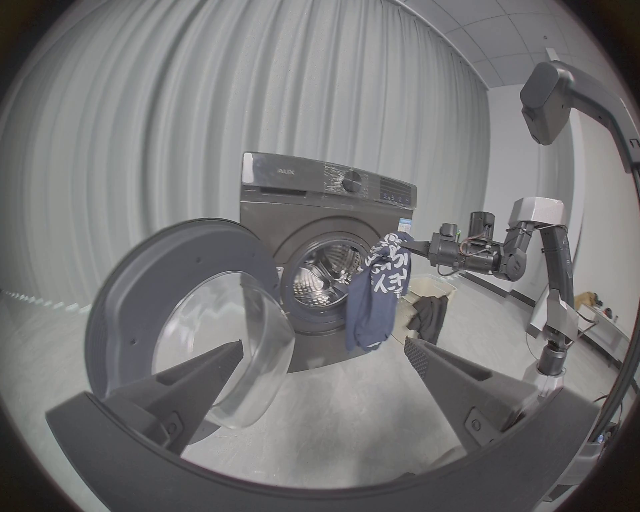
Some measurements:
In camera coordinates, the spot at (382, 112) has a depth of 94.7 cm.
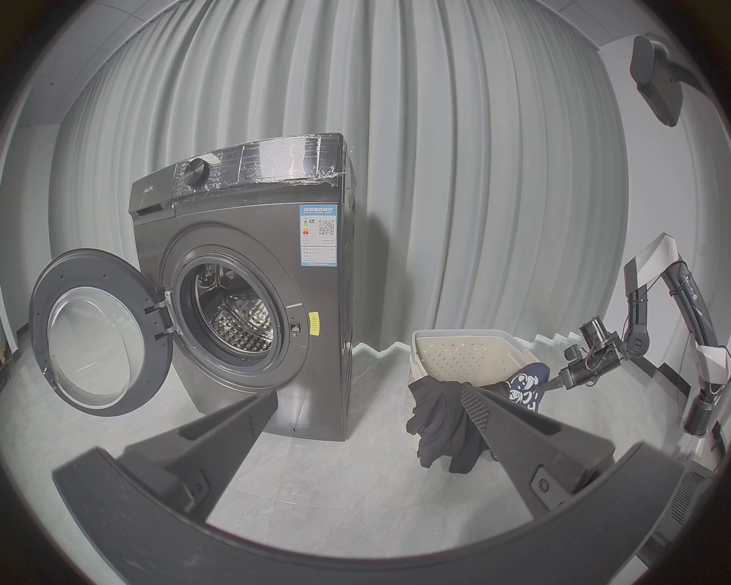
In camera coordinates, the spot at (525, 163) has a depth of 74.2 cm.
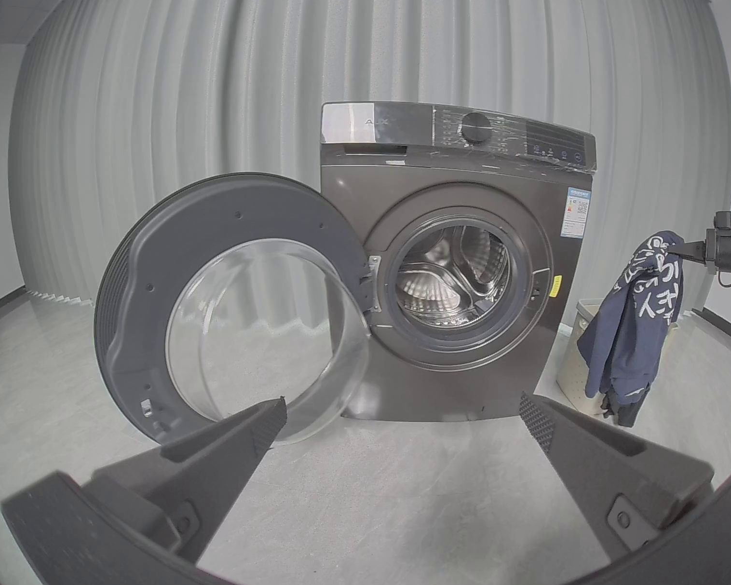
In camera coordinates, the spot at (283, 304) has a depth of 115.8 cm.
